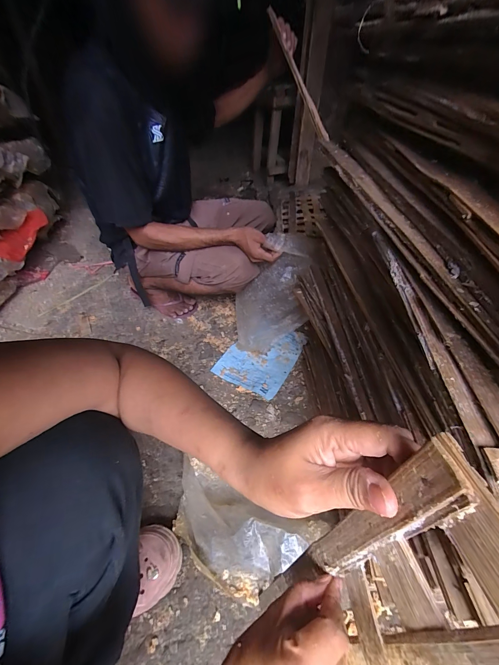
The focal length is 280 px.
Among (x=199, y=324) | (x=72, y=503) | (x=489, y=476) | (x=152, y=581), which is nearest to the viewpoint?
(x=489, y=476)

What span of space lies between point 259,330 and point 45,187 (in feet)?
5.044

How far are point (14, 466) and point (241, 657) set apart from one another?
0.740 ft

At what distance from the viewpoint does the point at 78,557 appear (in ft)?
0.752

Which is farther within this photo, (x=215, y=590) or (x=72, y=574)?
(x=215, y=590)

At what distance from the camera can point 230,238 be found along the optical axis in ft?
2.395

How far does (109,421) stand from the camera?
0.287 meters

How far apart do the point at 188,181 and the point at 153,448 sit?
729 mm

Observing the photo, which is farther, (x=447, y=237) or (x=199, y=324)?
(x=199, y=324)

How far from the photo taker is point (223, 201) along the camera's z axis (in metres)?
1.049

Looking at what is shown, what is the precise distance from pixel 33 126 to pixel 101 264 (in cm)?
77.4

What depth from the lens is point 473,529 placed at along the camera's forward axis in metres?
0.116

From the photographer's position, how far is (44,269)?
134.3 cm

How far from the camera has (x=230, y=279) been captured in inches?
30.34

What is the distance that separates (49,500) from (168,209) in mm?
818

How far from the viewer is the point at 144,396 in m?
0.279

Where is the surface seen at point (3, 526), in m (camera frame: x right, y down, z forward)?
(-0.179, 0.141, 0.205)

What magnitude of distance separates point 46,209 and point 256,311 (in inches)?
59.14

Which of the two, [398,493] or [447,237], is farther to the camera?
[447,237]

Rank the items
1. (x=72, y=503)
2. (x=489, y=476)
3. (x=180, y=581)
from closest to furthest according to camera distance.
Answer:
(x=489, y=476) → (x=72, y=503) → (x=180, y=581)

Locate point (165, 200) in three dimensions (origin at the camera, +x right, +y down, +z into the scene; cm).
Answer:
(-24.6, -38.7, 82.6)

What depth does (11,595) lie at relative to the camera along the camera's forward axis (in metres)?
0.211

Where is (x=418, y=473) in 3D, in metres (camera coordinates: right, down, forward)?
(0.080, 0.067, 0.134)
